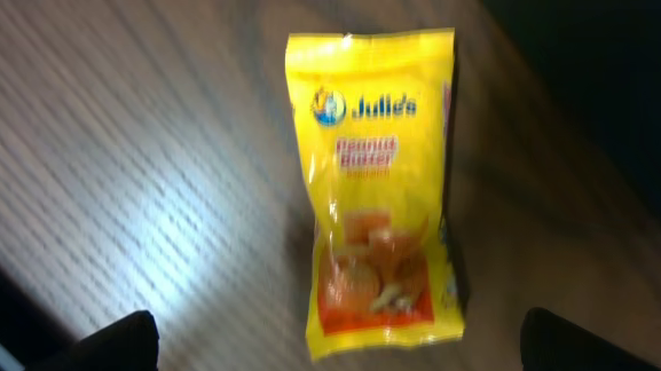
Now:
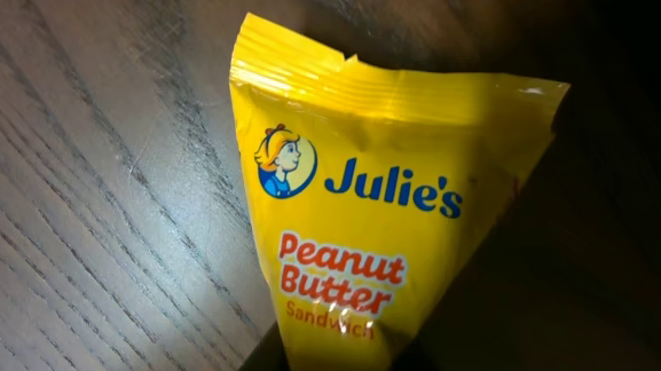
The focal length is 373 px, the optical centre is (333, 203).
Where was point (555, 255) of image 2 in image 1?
[482, 165]
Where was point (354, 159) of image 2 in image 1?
[362, 96]
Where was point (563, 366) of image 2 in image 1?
[493, 237]
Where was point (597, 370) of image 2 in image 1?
[514, 238]
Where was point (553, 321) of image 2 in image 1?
[485, 207]
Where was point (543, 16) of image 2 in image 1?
[465, 24]
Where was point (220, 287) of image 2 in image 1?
[277, 193]
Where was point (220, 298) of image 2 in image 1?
[277, 200]
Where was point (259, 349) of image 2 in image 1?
on the gripper
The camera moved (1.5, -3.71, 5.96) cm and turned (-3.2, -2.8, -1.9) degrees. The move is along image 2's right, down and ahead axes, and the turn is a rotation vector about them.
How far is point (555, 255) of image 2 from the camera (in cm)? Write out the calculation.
In image 1: (482, 165)
Lens distortion: small
Without the rotation = (482, 165) rotated by (3.2, 2.8, 1.9) degrees = (506, 148)
Shift in y = 148 - 255 = -107 px
Pixels from centre = 148 - 203 = -55 px
Depth = (focal length * move down - pixels from centre * move ahead) / shift = (373 * (-3.71) - (-55) * 5.96) / (-107) = (-1383.83 - (-327.8)) / (-107) = -1056.03 / (-107) = 9.9 cm
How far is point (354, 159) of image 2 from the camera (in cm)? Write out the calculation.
In image 1: (362, 96)
Lens distortion: small
Without the rotation = (362, 96) rotated by (3.2, 2.8, 1.9) degrees = (385, 74)
Shift in y = 74 - 159 = -85 px
Pixels from centre = 74 - 203 = -129 px
Depth = (focal length * move down - pixels from centre * move ahead) / shift = (373 * (-3.71) - (-129) * 5.96) / (-85) = (-1383.83 - (-768.84)) / (-85) = -614.99 / (-85) = 7.2 cm
